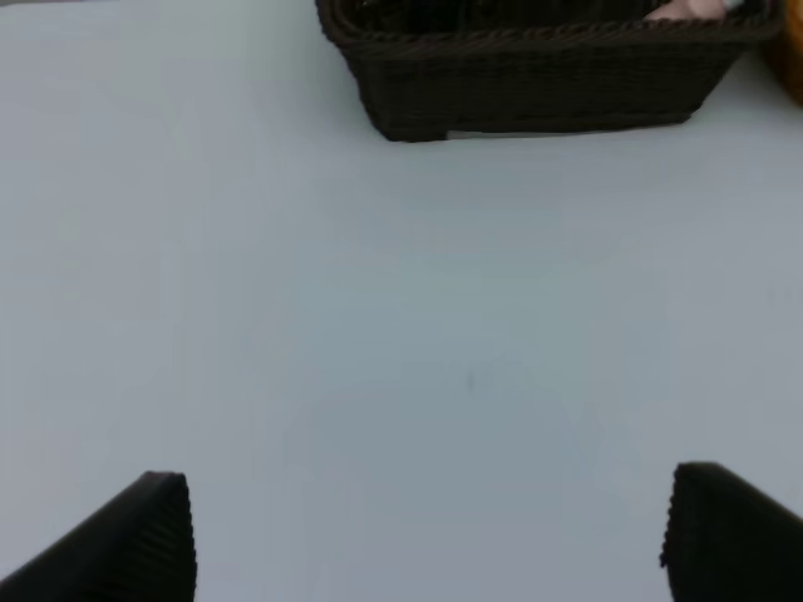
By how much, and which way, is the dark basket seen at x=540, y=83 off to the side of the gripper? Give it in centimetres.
8.3 centimetres to the right
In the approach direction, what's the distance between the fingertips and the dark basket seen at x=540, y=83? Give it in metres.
0.401 metres
